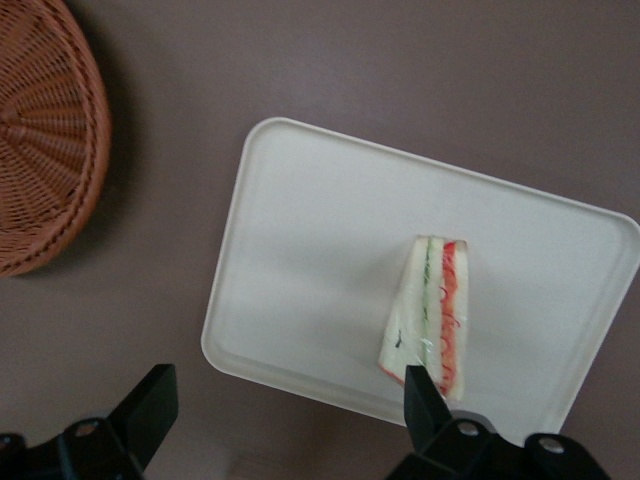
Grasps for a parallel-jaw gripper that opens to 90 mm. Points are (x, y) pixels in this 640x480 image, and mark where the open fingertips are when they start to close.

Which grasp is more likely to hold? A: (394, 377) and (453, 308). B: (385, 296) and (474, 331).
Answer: B

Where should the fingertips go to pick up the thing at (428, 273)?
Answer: [[383, 306], [472, 323]]

